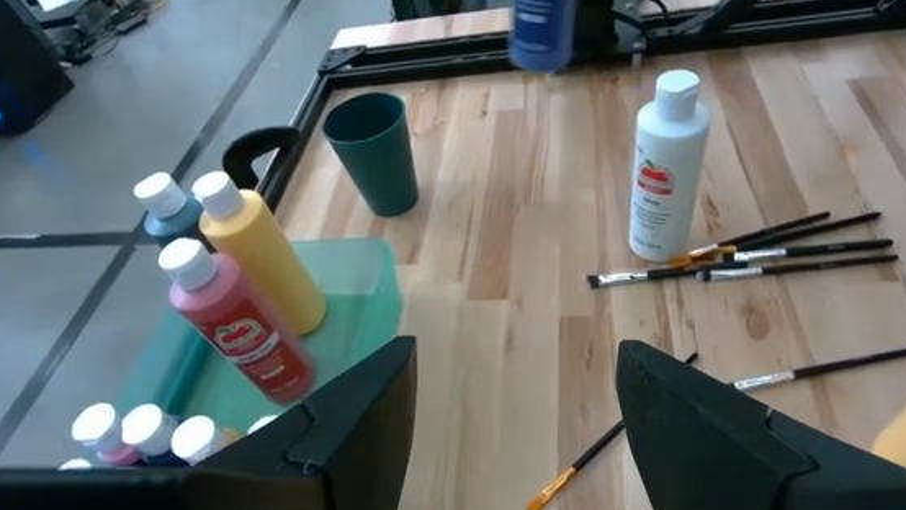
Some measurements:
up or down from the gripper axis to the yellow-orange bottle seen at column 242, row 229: down
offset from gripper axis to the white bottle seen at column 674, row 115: 0.126 m to the right and 0.039 m up
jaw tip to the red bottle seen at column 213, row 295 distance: 0.282 m
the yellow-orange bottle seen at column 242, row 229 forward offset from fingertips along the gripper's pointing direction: 0.270 m
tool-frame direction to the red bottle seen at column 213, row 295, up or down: down
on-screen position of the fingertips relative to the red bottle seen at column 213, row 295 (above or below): below
